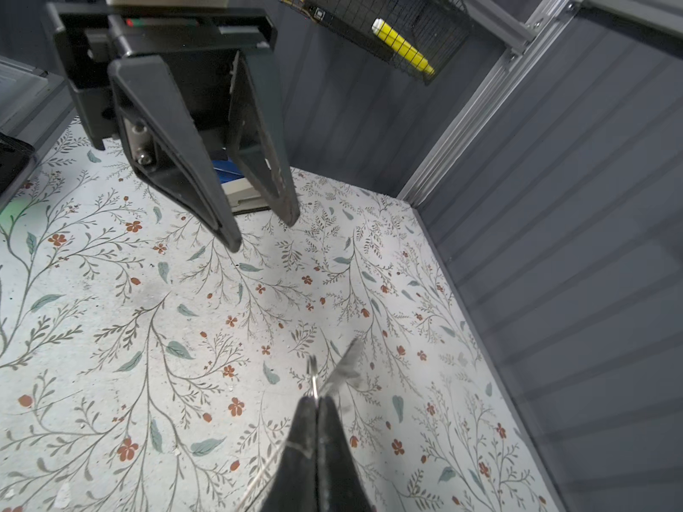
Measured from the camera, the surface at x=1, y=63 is 416 mm away.
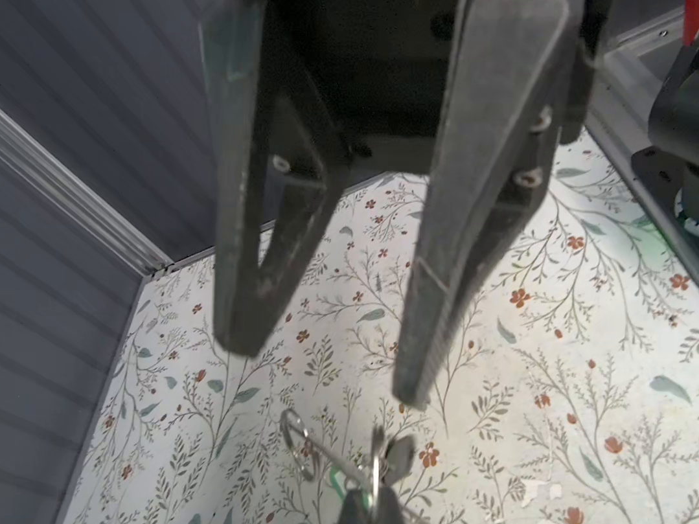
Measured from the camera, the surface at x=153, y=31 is 555 mm away.
